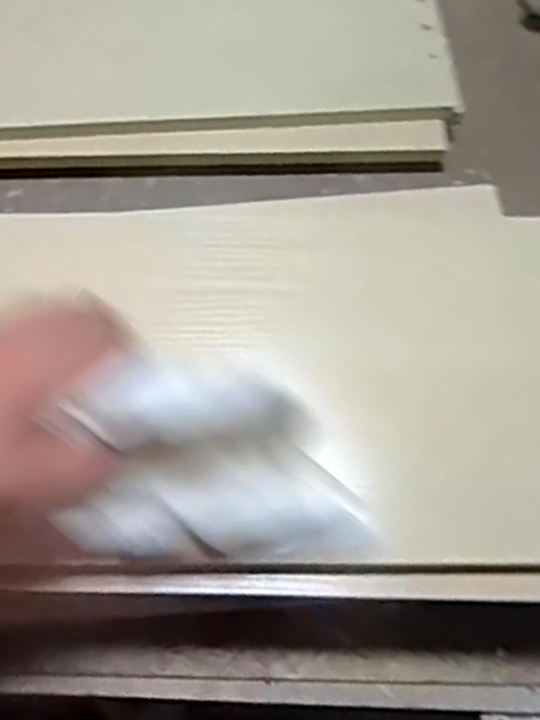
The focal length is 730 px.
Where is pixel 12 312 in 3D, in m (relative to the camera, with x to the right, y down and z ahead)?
(-0.106, -0.020, 0.297)

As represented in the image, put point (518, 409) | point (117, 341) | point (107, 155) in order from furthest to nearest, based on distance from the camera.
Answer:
point (107, 155)
point (518, 409)
point (117, 341)

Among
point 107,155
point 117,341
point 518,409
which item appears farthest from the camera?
point 107,155

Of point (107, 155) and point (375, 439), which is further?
point (107, 155)

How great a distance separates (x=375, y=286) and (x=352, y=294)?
1.4 centimetres

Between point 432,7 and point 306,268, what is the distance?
1.037ft

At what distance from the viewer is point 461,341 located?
1.382 ft

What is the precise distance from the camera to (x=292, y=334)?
43.6 centimetres

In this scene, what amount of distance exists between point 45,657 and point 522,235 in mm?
373

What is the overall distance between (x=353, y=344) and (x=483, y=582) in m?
0.152

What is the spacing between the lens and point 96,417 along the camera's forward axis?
0.892 feet

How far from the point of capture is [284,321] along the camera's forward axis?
0.436 m

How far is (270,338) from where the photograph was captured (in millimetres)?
436

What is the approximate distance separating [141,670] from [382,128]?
0.419m

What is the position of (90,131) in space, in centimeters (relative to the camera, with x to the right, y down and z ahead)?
(-13.7, -17.4, 54.8)

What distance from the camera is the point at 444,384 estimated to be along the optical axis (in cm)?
42.3

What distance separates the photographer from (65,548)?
1.102 feet

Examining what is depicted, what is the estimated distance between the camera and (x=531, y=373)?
405 mm

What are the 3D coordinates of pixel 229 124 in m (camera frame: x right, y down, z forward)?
(-0.031, -0.181, 0.553)

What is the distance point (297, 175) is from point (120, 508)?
1.210 feet

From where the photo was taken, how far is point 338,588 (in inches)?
13.86

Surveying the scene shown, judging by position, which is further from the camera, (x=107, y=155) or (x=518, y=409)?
(x=107, y=155)
